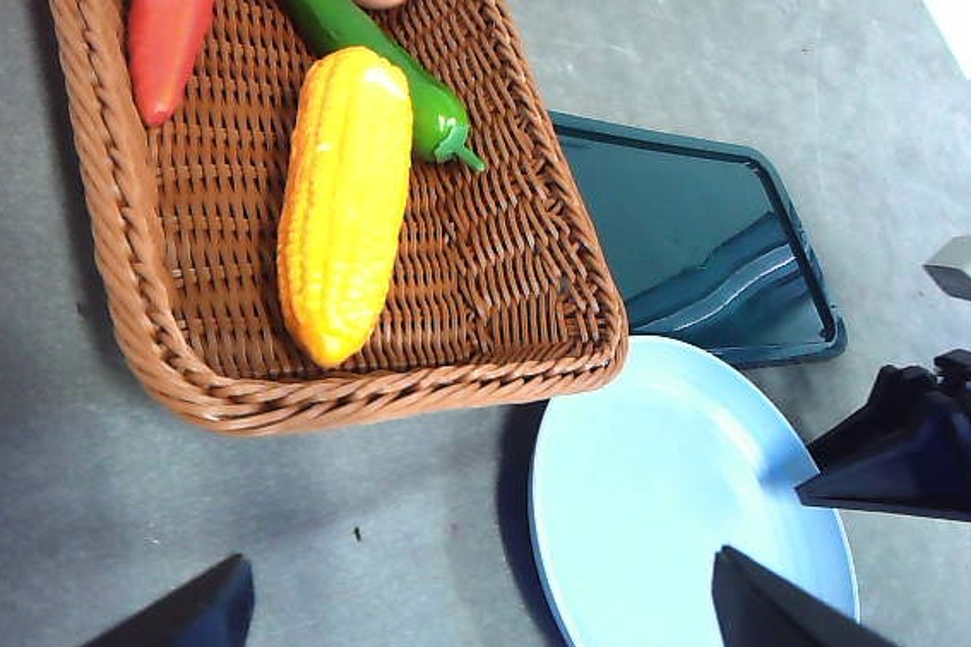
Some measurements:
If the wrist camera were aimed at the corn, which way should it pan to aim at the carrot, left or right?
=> left
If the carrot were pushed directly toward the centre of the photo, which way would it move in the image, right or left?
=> right
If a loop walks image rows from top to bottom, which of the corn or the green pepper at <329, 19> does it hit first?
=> the green pepper
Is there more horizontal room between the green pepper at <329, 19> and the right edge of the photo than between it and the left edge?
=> yes
